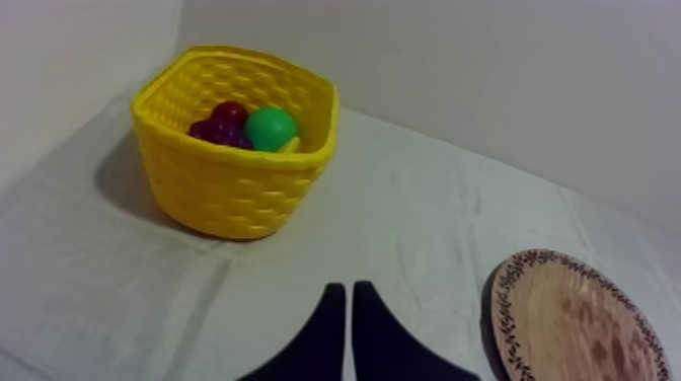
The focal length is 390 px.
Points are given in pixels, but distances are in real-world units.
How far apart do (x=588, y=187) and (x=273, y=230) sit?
615 mm

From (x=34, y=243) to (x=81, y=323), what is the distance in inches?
4.44

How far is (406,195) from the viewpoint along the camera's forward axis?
50.2 cm

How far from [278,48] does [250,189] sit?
396 mm

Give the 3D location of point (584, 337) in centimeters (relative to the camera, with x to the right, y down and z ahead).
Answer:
(27.8, 16.4, 36.1)

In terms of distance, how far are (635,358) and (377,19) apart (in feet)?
2.010

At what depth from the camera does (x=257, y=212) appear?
0.343m

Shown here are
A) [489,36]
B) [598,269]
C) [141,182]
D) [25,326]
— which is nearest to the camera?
[25,326]

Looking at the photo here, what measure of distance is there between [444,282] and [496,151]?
1.171ft

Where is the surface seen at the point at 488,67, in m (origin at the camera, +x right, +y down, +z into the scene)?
(0.243, -0.207, 0.586)

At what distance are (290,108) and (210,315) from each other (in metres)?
0.276

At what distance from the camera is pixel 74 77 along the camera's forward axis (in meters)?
0.401

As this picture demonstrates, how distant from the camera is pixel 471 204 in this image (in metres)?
0.520

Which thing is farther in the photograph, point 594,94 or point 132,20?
point 594,94

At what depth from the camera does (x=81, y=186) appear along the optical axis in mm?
369

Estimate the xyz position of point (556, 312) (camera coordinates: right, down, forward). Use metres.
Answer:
(0.246, 0.135, 0.382)

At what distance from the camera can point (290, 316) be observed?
31.8 centimetres

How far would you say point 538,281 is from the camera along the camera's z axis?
415 mm

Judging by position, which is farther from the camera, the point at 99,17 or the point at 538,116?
the point at 538,116

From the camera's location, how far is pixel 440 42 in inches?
22.88

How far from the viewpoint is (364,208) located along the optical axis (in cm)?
45.9

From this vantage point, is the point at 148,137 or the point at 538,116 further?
the point at 538,116

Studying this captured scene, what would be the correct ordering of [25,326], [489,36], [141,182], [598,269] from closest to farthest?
[25,326] → [141,182] → [598,269] → [489,36]
